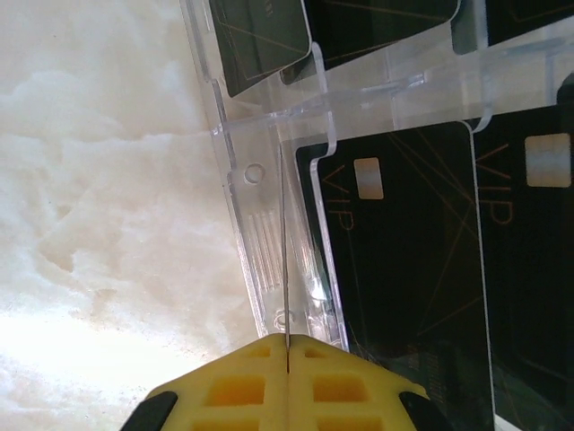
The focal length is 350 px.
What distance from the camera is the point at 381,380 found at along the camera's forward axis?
0.067 m

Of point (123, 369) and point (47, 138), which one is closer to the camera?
point (47, 138)

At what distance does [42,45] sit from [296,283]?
11.9cm

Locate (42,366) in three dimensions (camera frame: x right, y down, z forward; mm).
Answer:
(-97, 59, 139)

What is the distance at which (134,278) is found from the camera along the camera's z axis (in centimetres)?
13.7

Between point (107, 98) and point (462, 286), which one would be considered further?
point (107, 98)

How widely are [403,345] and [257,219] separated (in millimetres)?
69

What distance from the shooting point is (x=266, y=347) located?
8.2 cm

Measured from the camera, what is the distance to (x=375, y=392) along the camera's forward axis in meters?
0.064

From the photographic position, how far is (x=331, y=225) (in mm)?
100

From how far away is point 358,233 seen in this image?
0.093m

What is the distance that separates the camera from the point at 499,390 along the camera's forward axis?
73mm

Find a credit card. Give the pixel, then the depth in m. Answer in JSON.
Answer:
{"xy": [395, 242], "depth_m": 0.084}

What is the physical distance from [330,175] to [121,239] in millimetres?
86

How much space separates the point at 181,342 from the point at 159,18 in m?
0.123

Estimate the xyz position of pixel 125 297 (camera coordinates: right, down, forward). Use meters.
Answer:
(-0.064, 0.031, 0.138)

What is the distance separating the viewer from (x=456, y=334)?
77 millimetres

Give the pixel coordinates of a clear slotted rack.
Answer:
(259, 242)

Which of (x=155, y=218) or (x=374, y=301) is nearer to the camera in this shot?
(x=374, y=301)
